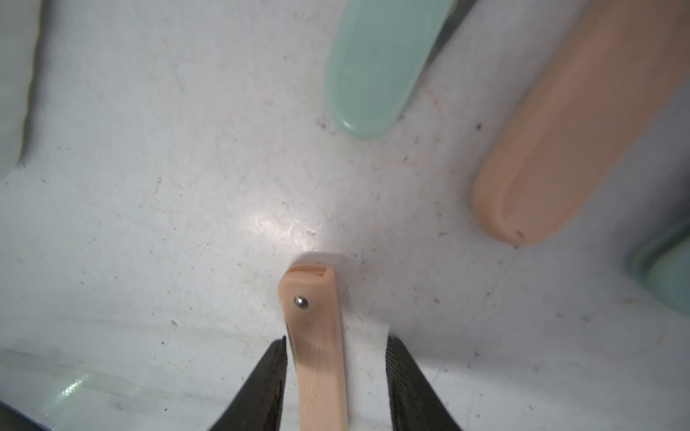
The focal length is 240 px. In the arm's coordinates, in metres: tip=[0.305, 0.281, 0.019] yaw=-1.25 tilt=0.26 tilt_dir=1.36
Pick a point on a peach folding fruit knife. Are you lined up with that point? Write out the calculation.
Peach folding fruit knife: pixel (317, 336)
Spot straight below the gripper: (336, 353)
Offset right in the image ≈ -0.007 m
Offset up in the image ≈ 0.011 m
Image right, in the arm's axes = (cos(yaw), sin(yaw)) = (cos(-1.25), sin(-1.25)) = (0.315, -0.949)
Image up, in the arm's axes = (-sin(yaw), cos(yaw)) = (0.949, 0.315)
Move = offset right × image right + offset up × image up = -0.007 × (0.315, -0.949) + 0.011 × (0.949, 0.315) = (0.008, 0.010) m
New position = tip + move = (0.305, 0.281) + (0.008, 0.010) = (0.313, 0.291) m
Length of the move = √(0.008² + 0.010²) = 0.013 m
Lined up (within 0.02 m)? 0.013 < 0.02, so yes
